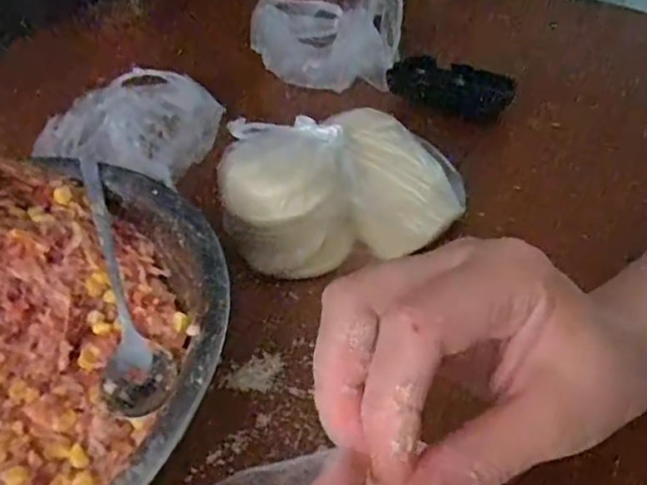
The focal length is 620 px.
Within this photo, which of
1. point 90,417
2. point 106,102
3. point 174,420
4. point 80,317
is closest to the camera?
point 174,420

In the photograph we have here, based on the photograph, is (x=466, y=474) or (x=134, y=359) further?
(x=134, y=359)

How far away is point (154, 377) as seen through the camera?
296 mm

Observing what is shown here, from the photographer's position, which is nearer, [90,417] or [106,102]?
[90,417]

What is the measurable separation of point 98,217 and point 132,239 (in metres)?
0.02

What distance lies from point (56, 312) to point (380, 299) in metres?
0.20

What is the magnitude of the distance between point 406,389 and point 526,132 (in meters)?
0.45

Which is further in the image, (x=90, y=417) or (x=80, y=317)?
(x=80, y=317)

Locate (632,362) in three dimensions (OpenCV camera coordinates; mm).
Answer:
(107, 41, 207)

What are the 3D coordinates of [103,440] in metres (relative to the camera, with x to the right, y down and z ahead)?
(-0.095, 0.086, 0.275)

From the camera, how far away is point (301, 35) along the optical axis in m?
0.62

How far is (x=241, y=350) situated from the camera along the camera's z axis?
351 millimetres

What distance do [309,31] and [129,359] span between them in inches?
16.57

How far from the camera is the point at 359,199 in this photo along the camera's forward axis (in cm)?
38.5

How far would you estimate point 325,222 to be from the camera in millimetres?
373

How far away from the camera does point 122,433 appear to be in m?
0.28

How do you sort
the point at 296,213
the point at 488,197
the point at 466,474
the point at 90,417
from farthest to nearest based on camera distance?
the point at 488,197
the point at 296,213
the point at 90,417
the point at 466,474

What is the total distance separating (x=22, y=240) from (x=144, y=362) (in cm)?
8.5

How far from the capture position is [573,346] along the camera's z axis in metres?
0.19

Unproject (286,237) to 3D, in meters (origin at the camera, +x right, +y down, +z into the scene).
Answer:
(-0.021, -0.003, 0.371)

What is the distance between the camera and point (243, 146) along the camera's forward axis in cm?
39.8

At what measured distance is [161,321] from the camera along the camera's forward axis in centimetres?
31.8

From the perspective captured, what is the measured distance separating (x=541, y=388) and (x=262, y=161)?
24.3 cm
